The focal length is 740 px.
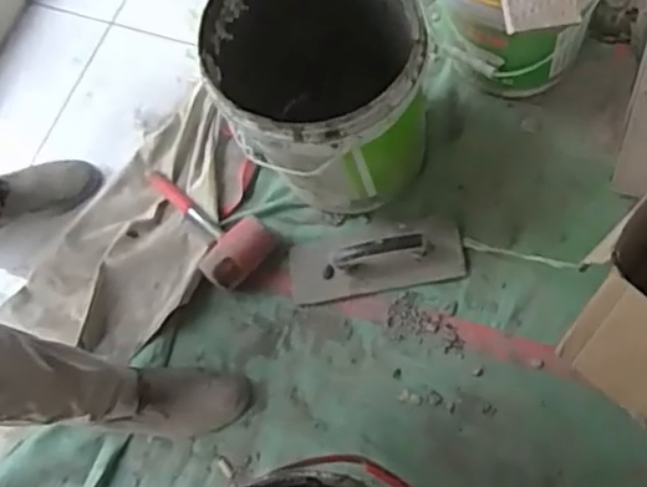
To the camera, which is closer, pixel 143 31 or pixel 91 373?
pixel 91 373

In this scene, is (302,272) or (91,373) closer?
(91,373)

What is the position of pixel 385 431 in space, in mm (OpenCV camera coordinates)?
(107, 299, 1204)

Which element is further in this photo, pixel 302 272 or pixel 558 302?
pixel 302 272

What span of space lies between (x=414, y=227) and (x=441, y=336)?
0.201 m

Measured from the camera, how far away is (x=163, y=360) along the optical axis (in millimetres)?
1329

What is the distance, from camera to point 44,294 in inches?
56.67

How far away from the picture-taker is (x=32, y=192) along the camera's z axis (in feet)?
4.819

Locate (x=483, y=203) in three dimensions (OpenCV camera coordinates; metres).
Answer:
(0.288, -0.071, 1.287)

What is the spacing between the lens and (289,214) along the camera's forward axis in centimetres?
137.1

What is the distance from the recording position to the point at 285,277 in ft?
4.409

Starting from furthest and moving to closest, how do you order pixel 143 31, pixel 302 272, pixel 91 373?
pixel 143 31 → pixel 302 272 → pixel 91 373

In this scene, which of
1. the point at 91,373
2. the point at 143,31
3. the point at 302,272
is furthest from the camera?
the point at 143,31

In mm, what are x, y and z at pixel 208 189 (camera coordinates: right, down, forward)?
(-192, -99, 1416)

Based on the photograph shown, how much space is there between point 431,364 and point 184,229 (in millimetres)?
496

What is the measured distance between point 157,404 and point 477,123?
0.711 m

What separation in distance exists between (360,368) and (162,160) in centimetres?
56.4

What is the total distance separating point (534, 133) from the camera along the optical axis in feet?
4.284

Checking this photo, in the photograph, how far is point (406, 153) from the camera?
1231mm

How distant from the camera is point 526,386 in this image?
45.60 inches

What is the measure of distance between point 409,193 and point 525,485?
0.529m

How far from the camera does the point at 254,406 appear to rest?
1274 mm

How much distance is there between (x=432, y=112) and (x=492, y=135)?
120 mm
